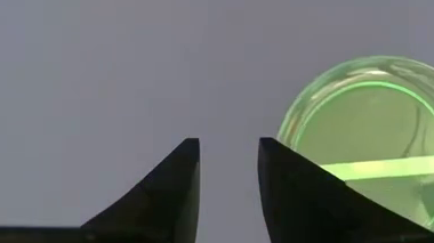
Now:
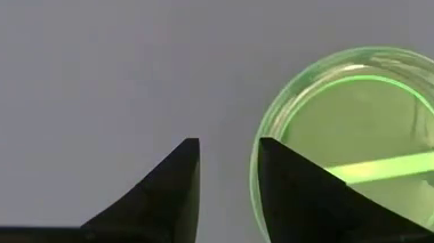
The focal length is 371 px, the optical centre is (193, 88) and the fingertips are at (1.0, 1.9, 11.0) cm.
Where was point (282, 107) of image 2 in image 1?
[298, 111]
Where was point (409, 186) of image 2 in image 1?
[410, 185]
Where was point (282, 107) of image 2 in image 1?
[298, 111]
